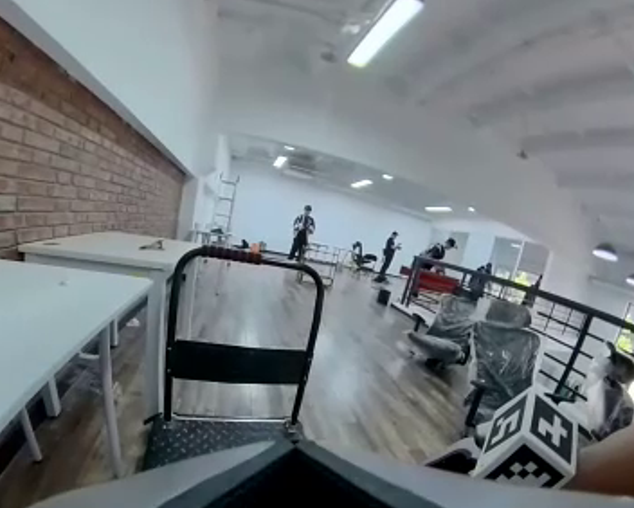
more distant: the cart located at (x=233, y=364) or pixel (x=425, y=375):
pixel (x=425, y=375)
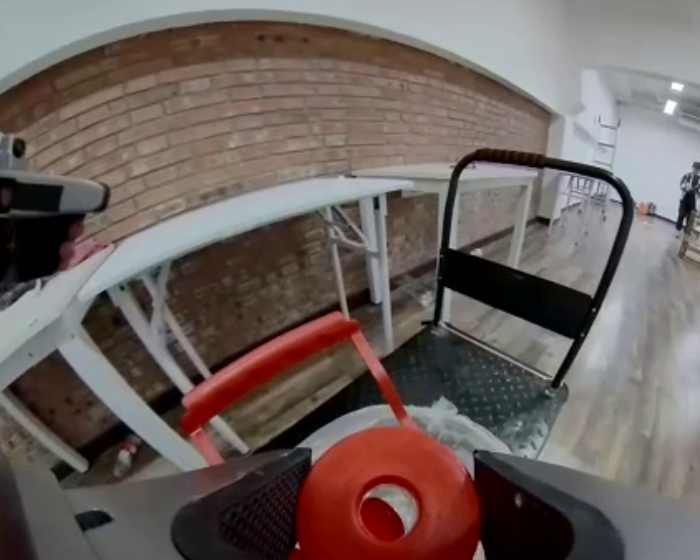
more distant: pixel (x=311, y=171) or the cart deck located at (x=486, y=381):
pixel (x=311, y=171)
